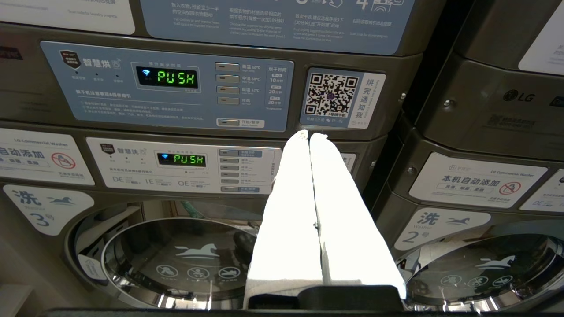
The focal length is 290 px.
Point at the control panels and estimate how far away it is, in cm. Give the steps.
Pixel: (168, 85)
Opposite edges: (57, 80), (288, 98)
Size in the image = √((288 − 57)² + (98 − 80)²) = 232 px
Actual size ≈ 28.0 cm
Distance from the camera = focal length × actual size ÷ size in the image = 290 × 28.0 ÷ 232 = 35.0 cm
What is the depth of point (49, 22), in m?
0.304
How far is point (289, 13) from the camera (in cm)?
30.5
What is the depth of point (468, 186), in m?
0.504
